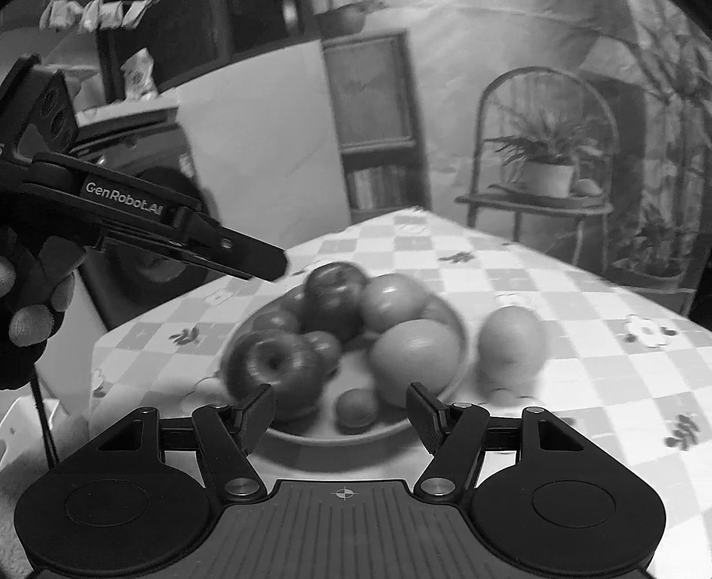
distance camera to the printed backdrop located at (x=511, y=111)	0.60 m
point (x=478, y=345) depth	0.22 m
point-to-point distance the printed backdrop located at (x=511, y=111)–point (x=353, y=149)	0.40 m
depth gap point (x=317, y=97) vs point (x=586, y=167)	0.31 m
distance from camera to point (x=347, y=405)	0.20 m
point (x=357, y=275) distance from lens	0.27 m
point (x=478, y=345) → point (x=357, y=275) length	0.11 m
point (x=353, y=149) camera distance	0.74 m
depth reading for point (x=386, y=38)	0.56 m
